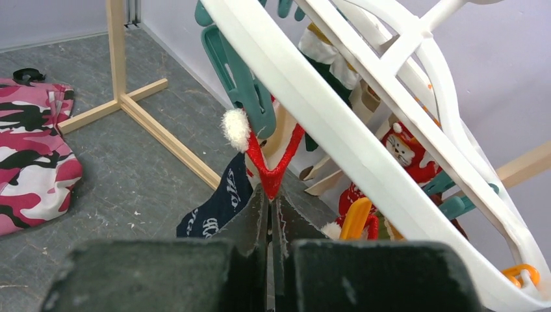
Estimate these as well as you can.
1. What's the camera's distance to pixel (47,126), in cm?
around 54.0 cm
2. Need the closer of pixel (167,198) and pixel (34,48) to the camera.
pixel (167,198)
3. Do you think pixel (28,220) or pixel (371,160) is closer to the camera?
pixel (371,160)
4. How far from the camera would you say pixel (469,30) is, in cm?
around 41.4 cm
5. For this image, is pixel (480,221) less than 110 cm away from the camera? (Y/N)
Y
6. Judging from the image, how far is pixel (34,48) from pixel (480,221), in cm?
around 104.4 cm
